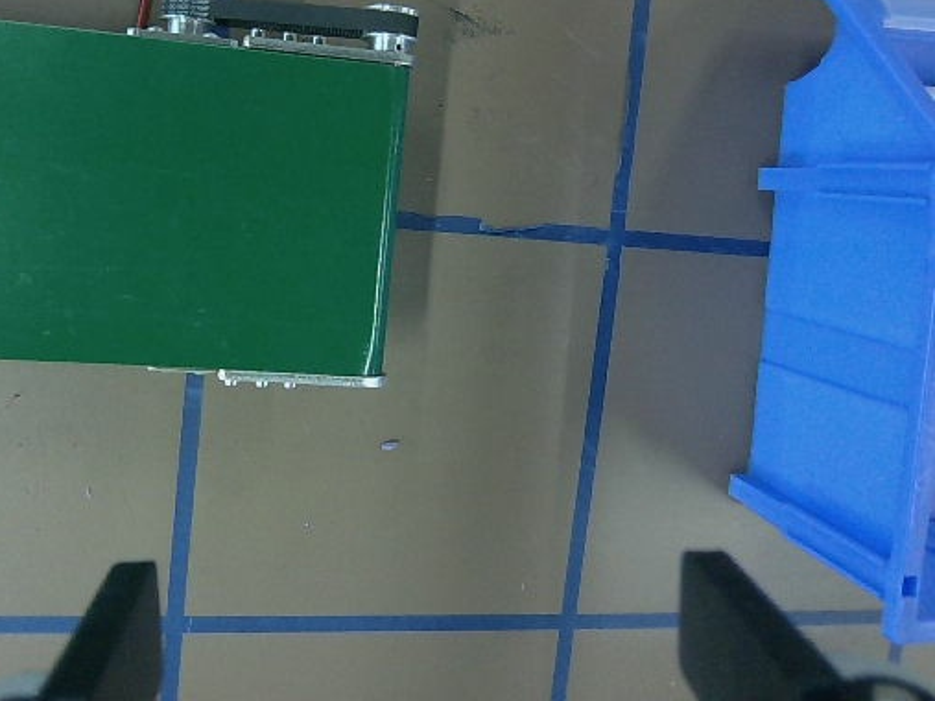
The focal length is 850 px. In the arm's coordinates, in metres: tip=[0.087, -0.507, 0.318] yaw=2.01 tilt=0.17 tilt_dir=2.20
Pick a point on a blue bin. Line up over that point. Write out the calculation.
Blue bin: pixel (843, 447)
Where the gripper would land: (290, 352)
Gap right in the image ≈ 0.293 m
Gap up in the image ≈ -0.063 m
Image right, in the arm's axes = (cos(yaw), sin(yaw)) = (cos(2.01), sin(2.01)) = (-0.425, 0.905)
Image up, in the arm's axes = (-sin(yaw), cos(yaw)) = (-0.905, -0.425)
Move = gap right × image right + gap up × image up = 0.293 × (-0.425, 0.905) + (-0.063) × (-0.905, -0.425) = (-0.068, 0.292) m
Target = tip + move = (0.087, -0.507) + (-0.068, 0.292) = (0.019, -0.215) m
Length of the move = √((-0.068)² + 0.292²) = 0.300 m
Lined up before the move (within 0.02 m)? 0.300 ≥ 0.02, so no
